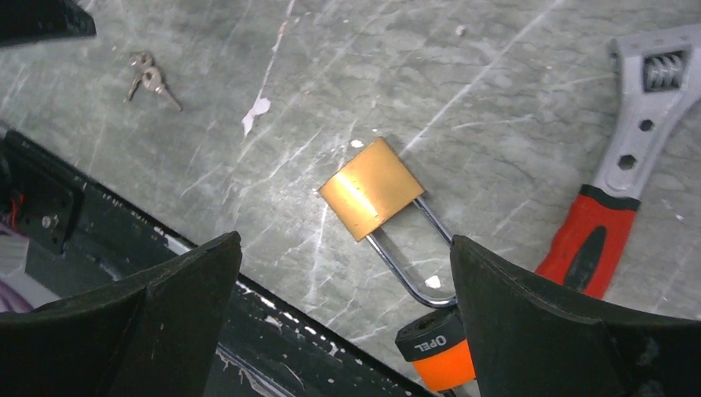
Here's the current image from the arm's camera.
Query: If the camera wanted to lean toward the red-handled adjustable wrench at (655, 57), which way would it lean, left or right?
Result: Right.
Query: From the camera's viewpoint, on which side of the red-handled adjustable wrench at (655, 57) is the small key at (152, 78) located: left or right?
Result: Left.
